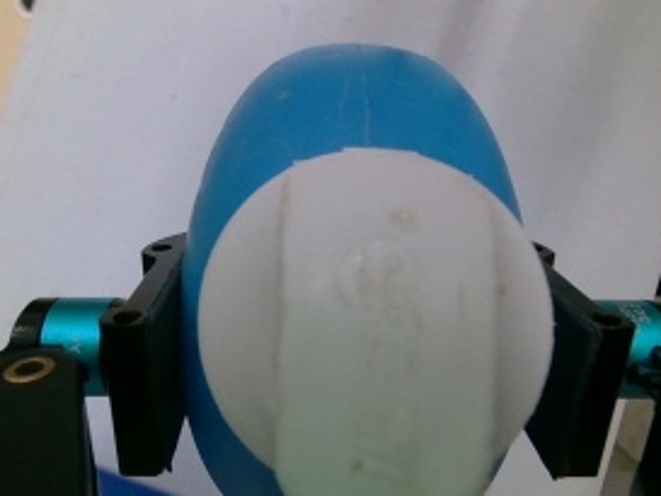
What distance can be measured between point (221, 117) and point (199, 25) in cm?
7.6

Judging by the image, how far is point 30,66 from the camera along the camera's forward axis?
0.403m

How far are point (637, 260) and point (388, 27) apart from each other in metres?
0.240

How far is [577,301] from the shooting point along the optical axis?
8.7 cm

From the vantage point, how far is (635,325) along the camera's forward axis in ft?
0.260

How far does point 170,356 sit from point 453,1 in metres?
0.385

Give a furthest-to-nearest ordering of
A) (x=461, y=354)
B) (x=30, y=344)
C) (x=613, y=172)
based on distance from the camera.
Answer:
(x=613, y=172) → (x=30, y=344) → (x=461, y=354)

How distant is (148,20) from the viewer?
402 millimetres

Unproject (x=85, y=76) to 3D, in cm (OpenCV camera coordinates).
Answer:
(-19.1, -13.4, 40.0)

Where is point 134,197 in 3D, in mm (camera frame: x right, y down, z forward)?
(-148, -38, 388)

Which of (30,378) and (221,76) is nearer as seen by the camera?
(30,378)

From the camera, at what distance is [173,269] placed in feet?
0.311

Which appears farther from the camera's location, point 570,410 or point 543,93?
point 543,93

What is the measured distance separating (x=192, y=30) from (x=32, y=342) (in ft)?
1.227

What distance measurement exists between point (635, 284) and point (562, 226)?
0.202 feet

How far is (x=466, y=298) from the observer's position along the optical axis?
0.057 metres

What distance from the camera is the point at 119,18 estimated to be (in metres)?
0.403

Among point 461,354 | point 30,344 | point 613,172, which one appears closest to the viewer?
point 461,354

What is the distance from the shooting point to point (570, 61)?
38.7 cm

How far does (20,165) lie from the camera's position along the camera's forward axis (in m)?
0.395

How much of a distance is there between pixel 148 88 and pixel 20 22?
14.3 centimetres

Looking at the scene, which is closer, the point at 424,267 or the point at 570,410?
the point at 424,267

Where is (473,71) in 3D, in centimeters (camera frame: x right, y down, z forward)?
(10.2, -12.7, 38.9)
